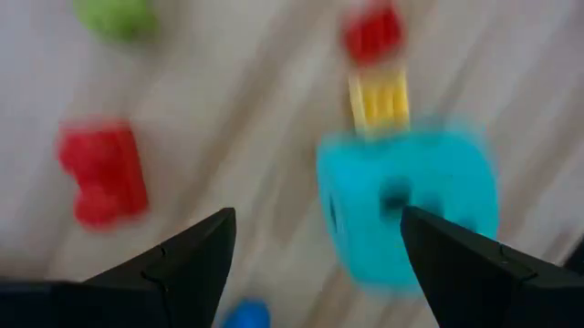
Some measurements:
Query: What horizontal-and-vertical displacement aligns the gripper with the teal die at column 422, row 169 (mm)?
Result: 52 millimeters to the right, 6 millimeters up.
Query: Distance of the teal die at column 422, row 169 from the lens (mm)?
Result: 143 millimeters.
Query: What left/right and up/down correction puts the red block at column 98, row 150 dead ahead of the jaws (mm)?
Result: 116 millimeters to the left, 9 millimeters up.
